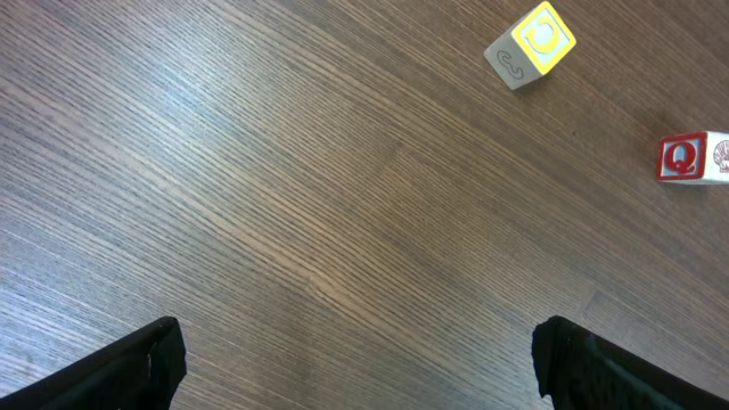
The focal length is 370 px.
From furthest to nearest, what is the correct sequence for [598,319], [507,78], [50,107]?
[598,319], [507,78], [50,107]

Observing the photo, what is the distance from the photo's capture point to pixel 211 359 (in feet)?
0.66

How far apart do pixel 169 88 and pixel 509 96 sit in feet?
0.65

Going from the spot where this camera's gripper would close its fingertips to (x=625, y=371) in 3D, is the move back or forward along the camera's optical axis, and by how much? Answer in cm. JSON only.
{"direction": "back", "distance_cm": 2.8}

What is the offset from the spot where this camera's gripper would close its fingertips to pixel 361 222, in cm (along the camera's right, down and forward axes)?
(-0.2, -2.4, 11.9)

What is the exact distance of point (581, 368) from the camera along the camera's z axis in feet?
0.26

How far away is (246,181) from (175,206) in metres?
0.04

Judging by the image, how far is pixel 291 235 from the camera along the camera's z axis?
0.680 ft

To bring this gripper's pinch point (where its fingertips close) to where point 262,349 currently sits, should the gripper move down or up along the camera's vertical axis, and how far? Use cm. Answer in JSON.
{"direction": "down", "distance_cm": 4.6}

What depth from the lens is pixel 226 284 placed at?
20.1 centimetres

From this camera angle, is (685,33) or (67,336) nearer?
(67,336)

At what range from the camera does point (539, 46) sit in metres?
0.20

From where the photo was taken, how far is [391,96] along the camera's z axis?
0.22m

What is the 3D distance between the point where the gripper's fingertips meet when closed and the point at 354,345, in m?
0.13

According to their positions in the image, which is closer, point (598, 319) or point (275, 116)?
point (275, 116)

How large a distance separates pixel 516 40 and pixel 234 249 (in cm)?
19.0

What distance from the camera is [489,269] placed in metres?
0.23

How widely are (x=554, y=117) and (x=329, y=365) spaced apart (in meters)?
0.21

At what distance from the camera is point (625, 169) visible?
24.6 centimetres

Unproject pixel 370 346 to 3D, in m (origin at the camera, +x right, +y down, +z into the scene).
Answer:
(0.003, 0.082, 0.216)

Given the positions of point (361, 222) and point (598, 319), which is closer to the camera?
point (361, 222)

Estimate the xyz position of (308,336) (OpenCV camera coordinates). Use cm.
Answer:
(-3.3, 7.4, 21.0)

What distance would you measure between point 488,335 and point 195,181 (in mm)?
195

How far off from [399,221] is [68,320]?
18.1 centimetres

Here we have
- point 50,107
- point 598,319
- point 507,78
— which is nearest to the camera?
point 50,107

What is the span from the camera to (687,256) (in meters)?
0.26

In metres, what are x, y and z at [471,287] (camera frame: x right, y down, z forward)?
(0.064, 0.050, 0.227)
